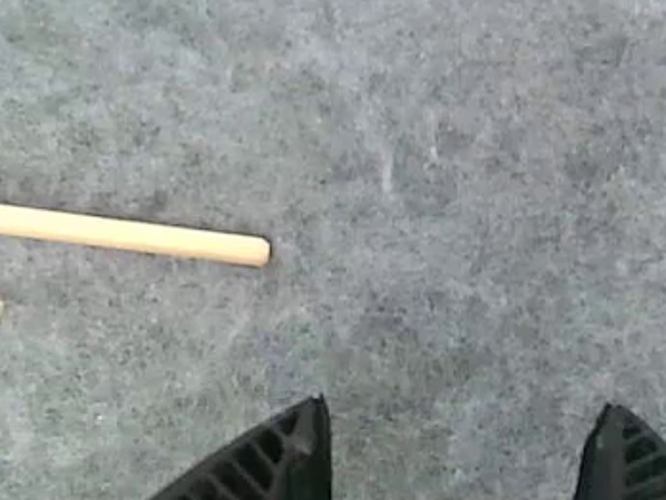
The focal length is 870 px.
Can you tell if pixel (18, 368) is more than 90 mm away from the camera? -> yes
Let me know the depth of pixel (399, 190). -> 173 mm
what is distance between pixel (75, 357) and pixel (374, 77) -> 80 mm
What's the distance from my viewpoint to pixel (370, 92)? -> 178 mm
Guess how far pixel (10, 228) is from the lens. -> 164 mm
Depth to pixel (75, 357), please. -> 161 mm
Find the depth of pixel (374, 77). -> 179 mm
